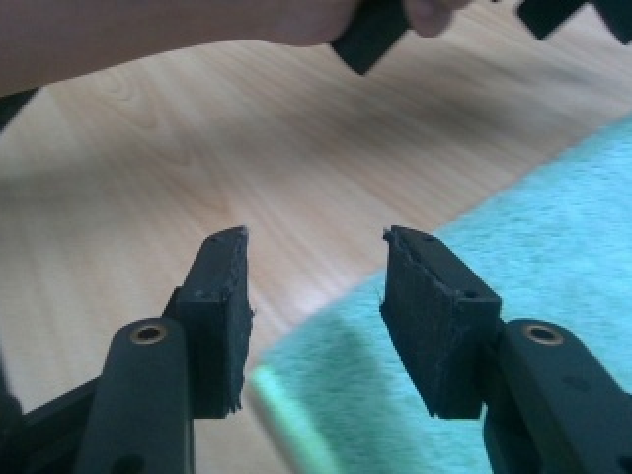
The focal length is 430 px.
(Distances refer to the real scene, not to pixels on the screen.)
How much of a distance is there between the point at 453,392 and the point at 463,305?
16 millimetres

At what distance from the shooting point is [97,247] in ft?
0.57

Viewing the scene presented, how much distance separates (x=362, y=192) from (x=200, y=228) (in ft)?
0.23

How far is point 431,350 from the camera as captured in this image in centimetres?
8.0

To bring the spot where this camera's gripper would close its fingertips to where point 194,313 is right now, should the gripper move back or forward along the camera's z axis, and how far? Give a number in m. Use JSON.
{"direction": "back", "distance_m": 0.042}

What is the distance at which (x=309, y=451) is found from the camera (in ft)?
0.40

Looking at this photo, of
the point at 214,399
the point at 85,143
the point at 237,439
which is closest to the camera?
the point at 214,399

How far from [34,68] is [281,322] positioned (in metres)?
0.14

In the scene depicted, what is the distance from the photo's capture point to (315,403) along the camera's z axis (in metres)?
0.13

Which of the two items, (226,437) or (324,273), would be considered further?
(324,273)

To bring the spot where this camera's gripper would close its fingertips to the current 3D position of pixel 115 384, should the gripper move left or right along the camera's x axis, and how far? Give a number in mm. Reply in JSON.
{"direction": "left", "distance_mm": 26}

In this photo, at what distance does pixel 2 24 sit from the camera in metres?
0.14

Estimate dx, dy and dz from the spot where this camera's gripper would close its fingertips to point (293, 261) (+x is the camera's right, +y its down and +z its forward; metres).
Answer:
(-0.009, 0.003, 0.055)

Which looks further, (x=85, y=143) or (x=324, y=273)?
(x=85, y=143)

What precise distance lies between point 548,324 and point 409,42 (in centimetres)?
24.1

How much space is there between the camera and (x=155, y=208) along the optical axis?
7.39 inches

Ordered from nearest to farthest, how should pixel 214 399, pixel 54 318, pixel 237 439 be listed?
pixel 214 399 → pixel 237 439 → pixel 54 318

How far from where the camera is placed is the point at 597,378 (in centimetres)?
6.1

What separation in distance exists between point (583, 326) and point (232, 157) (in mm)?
158

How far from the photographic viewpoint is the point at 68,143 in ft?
0.72

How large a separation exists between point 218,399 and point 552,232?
0.14 m

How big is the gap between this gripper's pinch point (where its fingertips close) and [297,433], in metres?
0.05

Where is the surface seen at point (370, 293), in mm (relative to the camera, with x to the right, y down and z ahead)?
(19, 20, 155)

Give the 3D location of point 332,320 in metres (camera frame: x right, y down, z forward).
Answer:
(0.005, 0.029, 0.148)

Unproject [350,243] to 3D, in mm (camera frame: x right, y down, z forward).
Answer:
(13, 3, 172)

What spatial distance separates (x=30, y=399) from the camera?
0.13m

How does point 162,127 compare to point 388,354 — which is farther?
point 162,127
